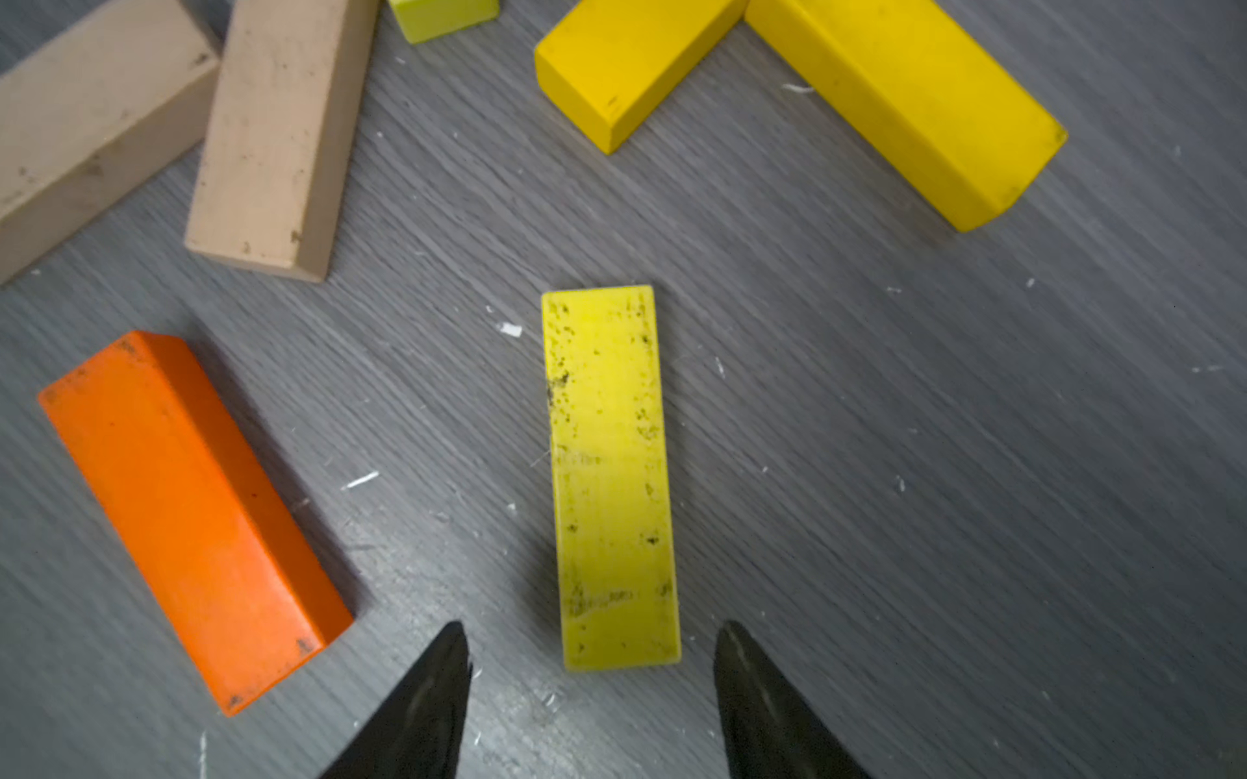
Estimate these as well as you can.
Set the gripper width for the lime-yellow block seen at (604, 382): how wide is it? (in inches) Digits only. 1.1
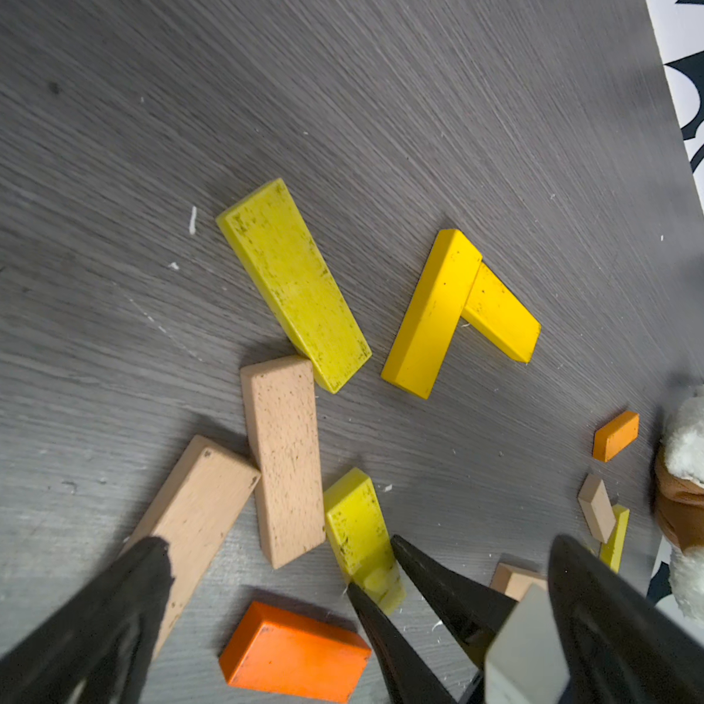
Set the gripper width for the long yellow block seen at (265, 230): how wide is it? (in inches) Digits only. 1.2
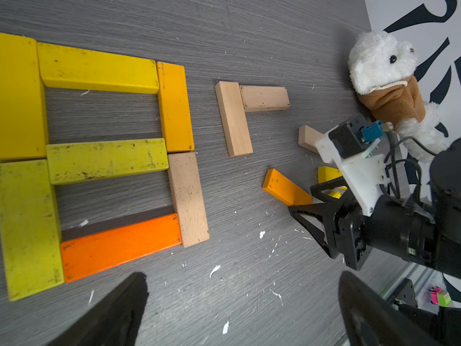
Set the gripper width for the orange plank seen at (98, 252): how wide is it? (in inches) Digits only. 1.1
